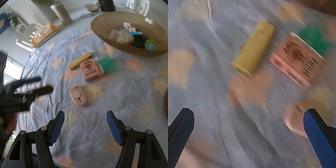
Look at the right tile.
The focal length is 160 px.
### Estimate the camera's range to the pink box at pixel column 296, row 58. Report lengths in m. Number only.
0.186

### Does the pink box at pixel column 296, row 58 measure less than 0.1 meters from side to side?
yes

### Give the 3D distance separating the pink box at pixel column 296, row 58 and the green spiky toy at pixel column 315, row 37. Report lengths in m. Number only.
0.056

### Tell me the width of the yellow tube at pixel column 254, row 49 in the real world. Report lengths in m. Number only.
0.027

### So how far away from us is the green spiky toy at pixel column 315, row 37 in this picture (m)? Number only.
0.213

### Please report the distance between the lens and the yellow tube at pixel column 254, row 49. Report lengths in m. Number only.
0.190

